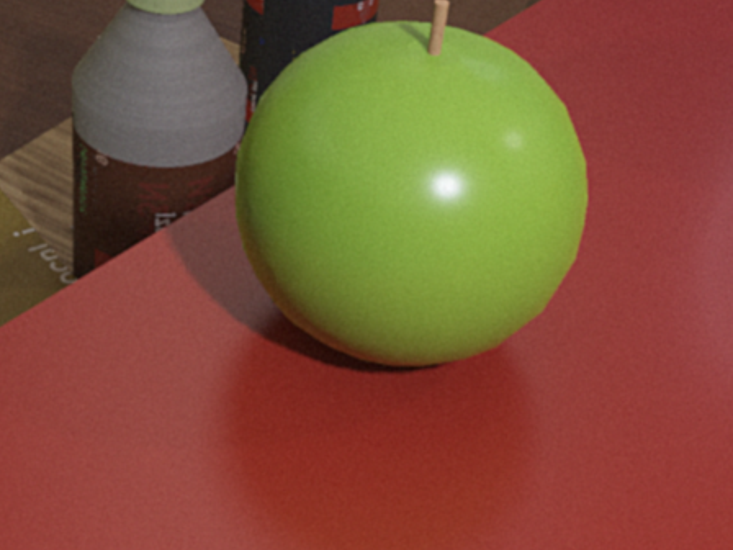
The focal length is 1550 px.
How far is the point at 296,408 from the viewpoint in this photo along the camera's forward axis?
0.295 meters

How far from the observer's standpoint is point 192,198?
1.955 feet

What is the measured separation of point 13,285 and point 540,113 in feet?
1.233

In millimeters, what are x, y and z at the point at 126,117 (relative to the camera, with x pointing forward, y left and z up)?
(572, 88, 58)

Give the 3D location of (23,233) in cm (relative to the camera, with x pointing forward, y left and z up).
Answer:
(64.1, 14.1, 1.7)

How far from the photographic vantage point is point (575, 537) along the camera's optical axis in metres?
0.276

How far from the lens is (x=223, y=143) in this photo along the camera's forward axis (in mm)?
591

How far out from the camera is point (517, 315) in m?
0.286

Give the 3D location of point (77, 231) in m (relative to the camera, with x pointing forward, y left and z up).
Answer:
(0.622, 0.115, 0.017)

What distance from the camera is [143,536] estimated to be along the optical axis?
0.871 ft

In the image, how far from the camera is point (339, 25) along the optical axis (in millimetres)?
671

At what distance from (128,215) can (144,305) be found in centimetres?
28.8

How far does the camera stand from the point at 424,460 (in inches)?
11.33

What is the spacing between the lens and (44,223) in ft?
2.332
